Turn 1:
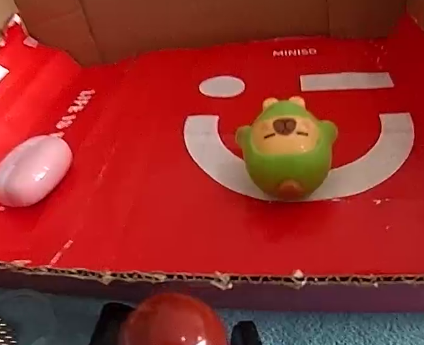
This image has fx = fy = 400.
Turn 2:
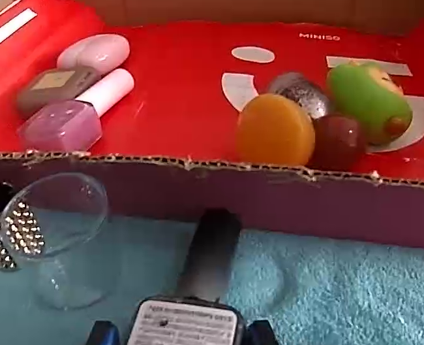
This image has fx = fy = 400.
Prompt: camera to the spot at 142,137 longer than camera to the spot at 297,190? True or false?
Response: True

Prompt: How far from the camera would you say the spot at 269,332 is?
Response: 10.7 cm

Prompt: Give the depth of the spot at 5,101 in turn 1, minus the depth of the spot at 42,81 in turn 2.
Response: 6.3 cm

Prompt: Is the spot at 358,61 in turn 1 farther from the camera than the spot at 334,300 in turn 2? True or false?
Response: True

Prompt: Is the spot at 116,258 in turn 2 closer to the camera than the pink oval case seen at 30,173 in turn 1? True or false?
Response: True

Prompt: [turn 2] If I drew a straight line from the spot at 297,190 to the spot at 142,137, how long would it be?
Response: 10.6 cm

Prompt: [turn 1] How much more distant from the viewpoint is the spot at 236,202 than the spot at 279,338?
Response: 5.5 cm

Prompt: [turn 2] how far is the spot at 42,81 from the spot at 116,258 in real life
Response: 14.6 cm

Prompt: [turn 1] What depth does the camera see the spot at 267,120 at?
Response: 17.6 cm

